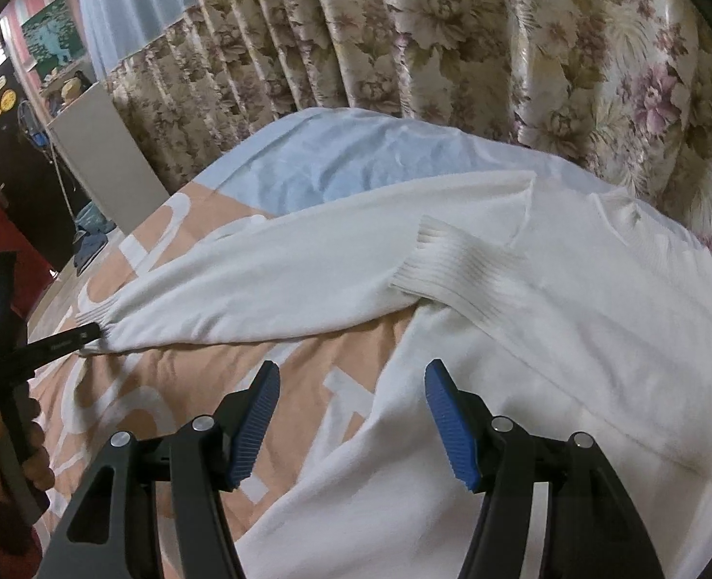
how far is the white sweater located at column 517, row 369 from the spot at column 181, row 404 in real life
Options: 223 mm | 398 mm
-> 223 mm
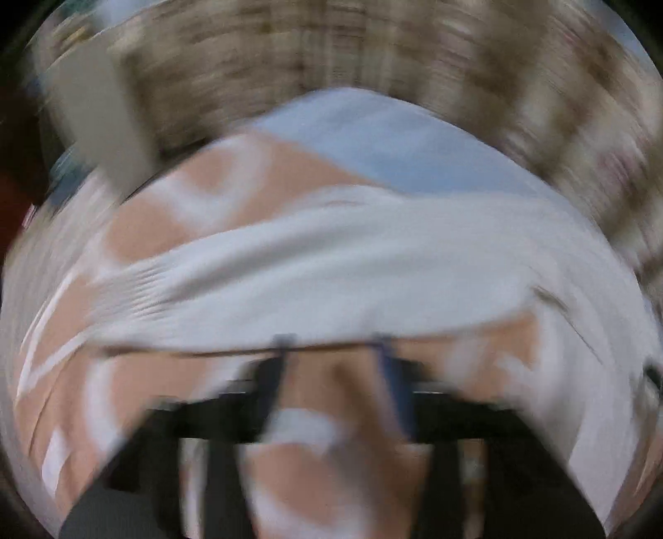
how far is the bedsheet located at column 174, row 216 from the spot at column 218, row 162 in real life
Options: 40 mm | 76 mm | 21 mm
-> 76 mm
